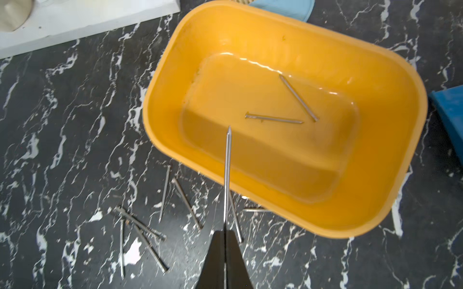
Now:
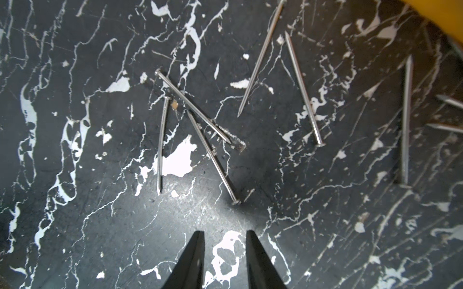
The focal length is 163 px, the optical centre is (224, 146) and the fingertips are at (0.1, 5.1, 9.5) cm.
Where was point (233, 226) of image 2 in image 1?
[167, 288]
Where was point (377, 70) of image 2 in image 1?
[217, 188]
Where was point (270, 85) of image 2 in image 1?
[172, 203]
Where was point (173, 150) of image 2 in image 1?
[128, 248]
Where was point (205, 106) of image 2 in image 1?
[142, 220]
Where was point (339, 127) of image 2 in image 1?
[207, 218]
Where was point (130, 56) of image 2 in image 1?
[101, 199]
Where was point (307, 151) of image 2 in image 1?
[196, 234]
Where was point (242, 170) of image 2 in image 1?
[166, 252]
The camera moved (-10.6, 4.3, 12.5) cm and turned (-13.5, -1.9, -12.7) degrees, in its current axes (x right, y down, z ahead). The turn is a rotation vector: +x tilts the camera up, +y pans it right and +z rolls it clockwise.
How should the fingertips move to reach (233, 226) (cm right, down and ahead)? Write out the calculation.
Same point in image 1: (167, 288)
Lens distortion: small
Without the rotation = (167, 288) rotated by (13.5, 1.9, 12.7) degrees = (159, 218)
Disparity in x = 159 - 233 = -74 px
Pixels from centre = 159 - 224 = -65 px
Depth = (focal length × move right - pixels from centre × move ahead) / disparity = (163 × (-10.6) - (-65) × 12.5) / (-74) = (-1727.8 - (-812.5)) / (-74) = -915.3 / (-74) = 12.4 cm
Right of the camera ≈ 0.7 cm
Down from the camera ≈ 5.7 cm
Offset = (right, down, depth) - fingertips = (0.7, 5.7, 12.4) - (0.1, 5.1, 9.5) = (0.6, 0.6, 2.9) cm
Between the fingers? no
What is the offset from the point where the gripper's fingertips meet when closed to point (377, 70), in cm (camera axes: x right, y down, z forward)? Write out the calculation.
Same point in image 1: (217, 188)
Lens distortion: small
Without the rotation = (217, 188) rotated by (13.5, 1.9, 12.7) degrees = (218, 147)
Disparity in x = 218 - 377 = -159 px
Pixels from centre = 218 - 224 = -6 px
Depth = (focal length × move right - pixels from centre × move ahead) / disparity = (163 × (-10.6) - (-6) × 12.5) / (-159) = (-1727.8 - (-75)) / (-159) = -1652.8 / (-159) = 10.4 cm
Right of the camera ≈ 9.8 cm
Down from the camera ≈ -4.5 cm
Offset = (right, down, depth) - fingertips = (9.8, -4.5, 10.4) - (0.1, 5.1, 9.5) = (9.7, -9.6, 0.9) cm
Between the fingers? no
